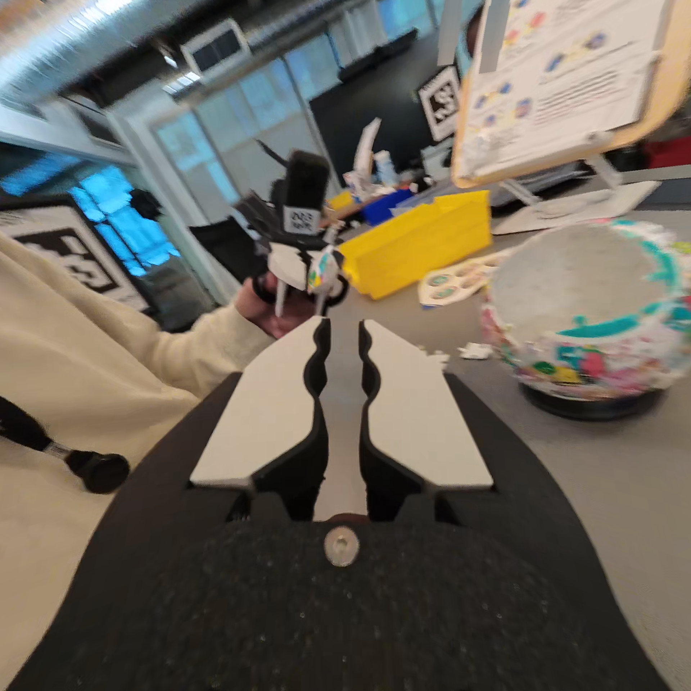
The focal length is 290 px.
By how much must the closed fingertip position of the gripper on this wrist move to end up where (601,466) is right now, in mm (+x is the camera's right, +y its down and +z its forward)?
(166, 89, 44)

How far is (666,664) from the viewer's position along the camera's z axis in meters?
0.12

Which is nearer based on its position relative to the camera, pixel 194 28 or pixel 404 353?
pixel 404 353

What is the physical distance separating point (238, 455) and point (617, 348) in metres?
0.20

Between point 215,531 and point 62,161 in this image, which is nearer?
point 215,531

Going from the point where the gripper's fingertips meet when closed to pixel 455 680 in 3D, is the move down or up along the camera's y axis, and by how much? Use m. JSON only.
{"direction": "down", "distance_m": 0.053}

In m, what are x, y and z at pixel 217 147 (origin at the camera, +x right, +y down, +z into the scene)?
(-2.051, -3.182, 4.647)

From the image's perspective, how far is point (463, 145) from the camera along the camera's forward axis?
598 millimetres

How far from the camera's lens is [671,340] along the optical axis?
153mm

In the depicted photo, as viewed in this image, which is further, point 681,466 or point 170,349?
point 170,349

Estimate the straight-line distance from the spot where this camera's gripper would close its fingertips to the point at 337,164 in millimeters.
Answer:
4072

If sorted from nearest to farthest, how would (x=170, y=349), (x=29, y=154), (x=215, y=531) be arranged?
(x=215, y=531) < (x=170, y=349) < (x=29, y=154)

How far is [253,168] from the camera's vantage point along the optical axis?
4.81 m

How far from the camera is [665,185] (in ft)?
1.60

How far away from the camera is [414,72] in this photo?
10.570 ft

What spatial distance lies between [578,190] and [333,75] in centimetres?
528.8

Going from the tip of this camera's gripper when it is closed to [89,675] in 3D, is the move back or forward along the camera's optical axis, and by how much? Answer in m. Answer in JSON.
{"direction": "back", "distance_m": 0.106}

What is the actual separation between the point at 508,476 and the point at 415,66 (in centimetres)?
447.5

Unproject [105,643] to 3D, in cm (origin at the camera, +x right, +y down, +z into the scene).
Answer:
(-3.2, 4.0, 3.9)

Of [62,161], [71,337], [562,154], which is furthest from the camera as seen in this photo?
[62,161]

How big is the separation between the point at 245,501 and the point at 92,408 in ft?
0.98

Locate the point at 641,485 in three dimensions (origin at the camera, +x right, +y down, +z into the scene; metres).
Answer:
(0.175, 0.082, 0.171)

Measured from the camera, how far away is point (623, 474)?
0.18m

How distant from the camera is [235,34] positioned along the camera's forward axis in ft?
11.18

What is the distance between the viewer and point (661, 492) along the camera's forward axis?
0.17m

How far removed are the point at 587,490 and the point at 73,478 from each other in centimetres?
38.3

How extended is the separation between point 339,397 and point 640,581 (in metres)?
0.28
